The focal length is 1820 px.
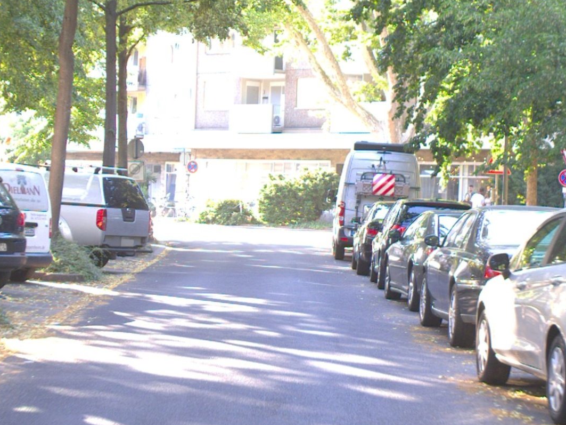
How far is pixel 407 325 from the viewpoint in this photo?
2060cm

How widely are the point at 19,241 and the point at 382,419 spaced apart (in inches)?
504

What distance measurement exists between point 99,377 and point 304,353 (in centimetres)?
278

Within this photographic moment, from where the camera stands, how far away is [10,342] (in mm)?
16919

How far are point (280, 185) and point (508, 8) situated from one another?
4163cm

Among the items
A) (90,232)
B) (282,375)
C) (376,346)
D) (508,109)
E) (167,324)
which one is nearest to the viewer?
(282,375)

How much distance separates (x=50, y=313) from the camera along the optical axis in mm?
21054

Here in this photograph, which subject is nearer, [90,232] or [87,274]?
[87,274]

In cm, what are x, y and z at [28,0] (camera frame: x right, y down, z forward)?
(-513, -424, 3660)

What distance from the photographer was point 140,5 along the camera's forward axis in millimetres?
46455

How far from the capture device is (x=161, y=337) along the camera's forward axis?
59.1 ft

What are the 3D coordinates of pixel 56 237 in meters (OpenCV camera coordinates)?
(-3.41, 0.37, 27.35)

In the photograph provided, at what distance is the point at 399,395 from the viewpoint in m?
13.4

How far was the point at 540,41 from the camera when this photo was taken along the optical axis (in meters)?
29.1

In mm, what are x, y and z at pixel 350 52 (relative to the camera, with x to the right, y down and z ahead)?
(2593, -6143, 70779)

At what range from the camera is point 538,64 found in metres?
28.7

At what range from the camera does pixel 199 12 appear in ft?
161

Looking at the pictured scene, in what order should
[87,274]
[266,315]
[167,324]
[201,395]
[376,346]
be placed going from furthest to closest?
[87,274]
[266,315]
[167,324]
[376,346]
[201,395]

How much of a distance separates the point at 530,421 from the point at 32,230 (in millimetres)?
13050

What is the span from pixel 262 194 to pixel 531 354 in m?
65.3

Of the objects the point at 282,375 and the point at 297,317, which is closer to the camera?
the point at 282,375

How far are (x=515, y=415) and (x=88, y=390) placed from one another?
10.2 ft

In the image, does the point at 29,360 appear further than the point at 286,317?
No
